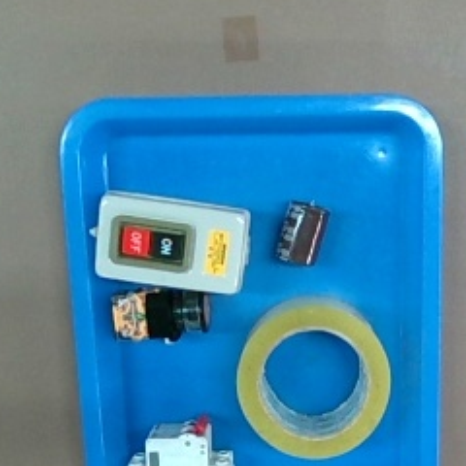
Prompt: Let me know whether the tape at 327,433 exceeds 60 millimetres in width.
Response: yes

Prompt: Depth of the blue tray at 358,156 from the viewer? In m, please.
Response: 0.548 metres

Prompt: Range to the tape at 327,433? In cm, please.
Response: 55.0 centimetres

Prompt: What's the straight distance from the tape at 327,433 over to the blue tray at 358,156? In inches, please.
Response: 8.0 inches

